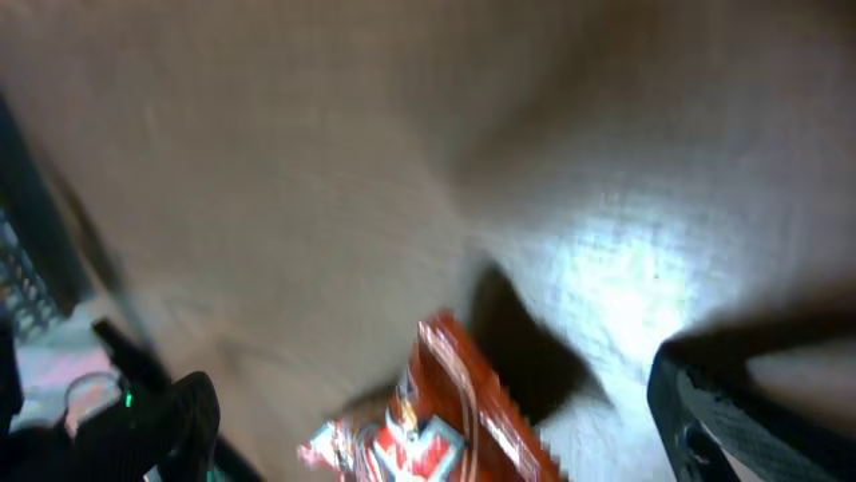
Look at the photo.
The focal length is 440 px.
the red foil-wrapped snack bar at pixel (x=452, y=434) fingertip range: 1.7 centimetres
